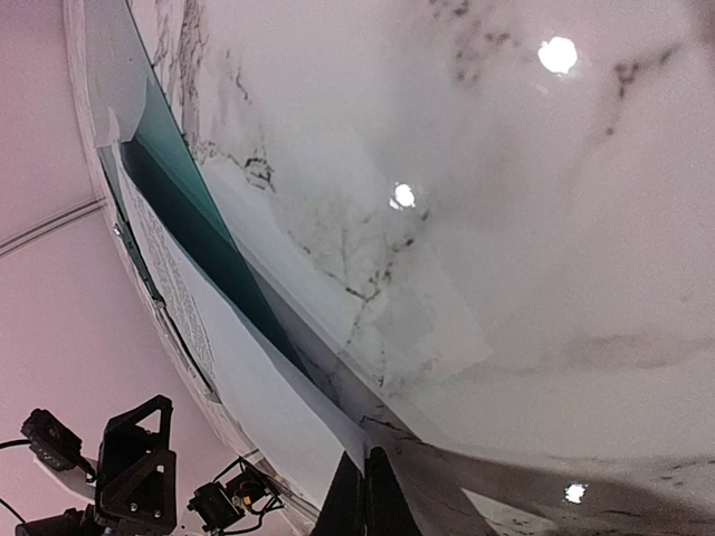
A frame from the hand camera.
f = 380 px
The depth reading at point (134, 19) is 4 inches.
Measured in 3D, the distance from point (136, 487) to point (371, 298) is 12 inches.
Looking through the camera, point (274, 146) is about 3 inches away.
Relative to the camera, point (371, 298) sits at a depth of 3 inches.
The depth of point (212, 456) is 31 inches.
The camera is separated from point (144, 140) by 6 inches.
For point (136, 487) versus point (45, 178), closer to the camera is point (136, 487).
